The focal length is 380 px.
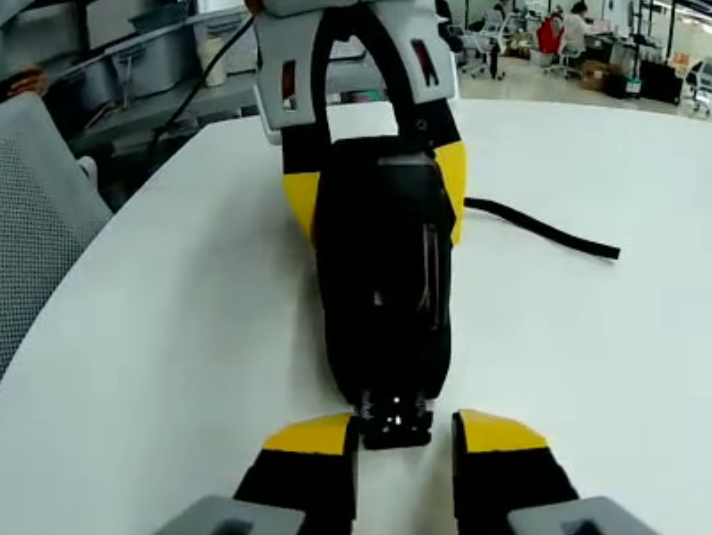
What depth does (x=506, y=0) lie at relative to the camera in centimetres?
436.0

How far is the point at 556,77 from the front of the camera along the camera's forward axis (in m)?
3.876

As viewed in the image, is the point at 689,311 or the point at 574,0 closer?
the point at 689,311

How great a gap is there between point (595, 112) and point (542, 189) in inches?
11.85

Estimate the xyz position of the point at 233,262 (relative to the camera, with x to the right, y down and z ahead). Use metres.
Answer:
(-0.075, -0.002, 0.222)

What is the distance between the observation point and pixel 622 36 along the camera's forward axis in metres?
3.322

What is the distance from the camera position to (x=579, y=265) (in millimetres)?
188

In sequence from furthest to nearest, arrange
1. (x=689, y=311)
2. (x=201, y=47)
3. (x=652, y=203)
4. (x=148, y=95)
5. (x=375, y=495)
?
(x=148, y=95) > (x=201, y=47) > (x=652, y=203) > (x=689, y=311) > (x=375, y=495)

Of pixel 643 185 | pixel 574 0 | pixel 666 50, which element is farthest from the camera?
pixel 574 0

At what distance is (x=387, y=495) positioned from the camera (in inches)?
4.39

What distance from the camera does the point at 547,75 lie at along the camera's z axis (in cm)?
396.0

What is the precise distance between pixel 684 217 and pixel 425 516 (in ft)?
0.931

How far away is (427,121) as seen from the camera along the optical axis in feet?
0.533

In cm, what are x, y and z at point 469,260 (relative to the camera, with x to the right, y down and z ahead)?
(6.3, -0.4, 20.2)

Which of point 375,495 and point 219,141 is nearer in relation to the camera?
point 375,495

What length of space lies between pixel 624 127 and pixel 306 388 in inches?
19.14

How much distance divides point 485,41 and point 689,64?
3121 millimetres

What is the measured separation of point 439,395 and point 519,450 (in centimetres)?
6.3

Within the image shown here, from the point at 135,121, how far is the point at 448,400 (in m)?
1.129

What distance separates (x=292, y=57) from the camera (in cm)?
15.5

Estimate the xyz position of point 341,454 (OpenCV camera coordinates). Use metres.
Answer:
(-0.005, 0.048, 0.089)

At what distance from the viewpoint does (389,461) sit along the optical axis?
0.122 m
